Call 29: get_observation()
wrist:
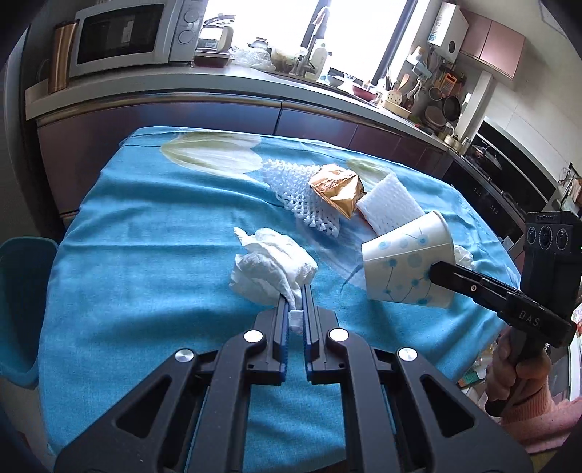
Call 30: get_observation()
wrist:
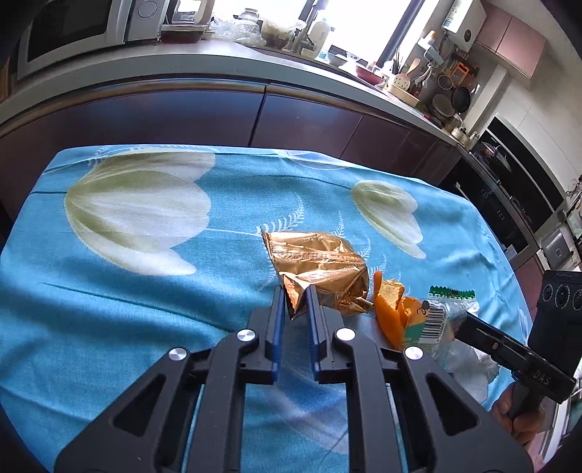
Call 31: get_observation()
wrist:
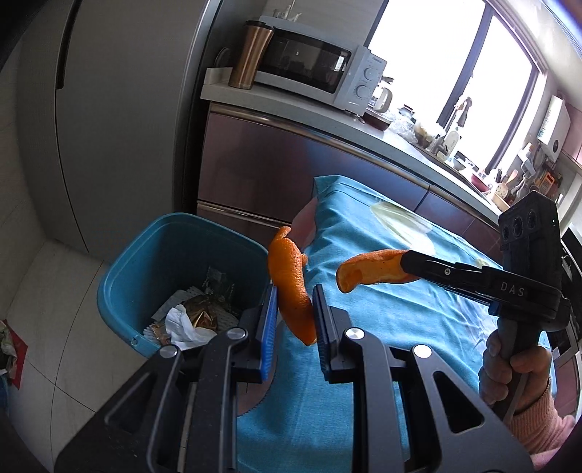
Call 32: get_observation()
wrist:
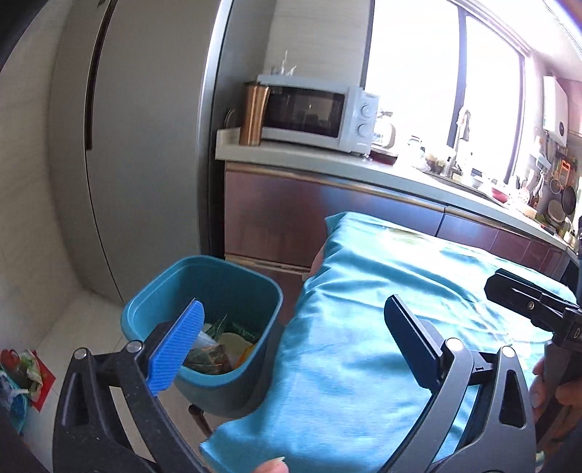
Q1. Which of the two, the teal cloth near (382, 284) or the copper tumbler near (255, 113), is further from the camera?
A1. the copper tumbler

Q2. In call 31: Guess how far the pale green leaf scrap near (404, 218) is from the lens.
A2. 40 cm

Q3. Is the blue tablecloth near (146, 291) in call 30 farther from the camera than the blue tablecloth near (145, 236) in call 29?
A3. no

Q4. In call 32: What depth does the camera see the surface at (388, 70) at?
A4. 93 cm

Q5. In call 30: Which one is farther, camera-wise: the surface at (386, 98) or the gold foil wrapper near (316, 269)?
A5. the surface at (386, 98)

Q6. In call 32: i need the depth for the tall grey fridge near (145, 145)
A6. 48 cm

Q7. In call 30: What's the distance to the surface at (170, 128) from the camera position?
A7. 36 cm

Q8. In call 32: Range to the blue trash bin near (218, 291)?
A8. 35 cm

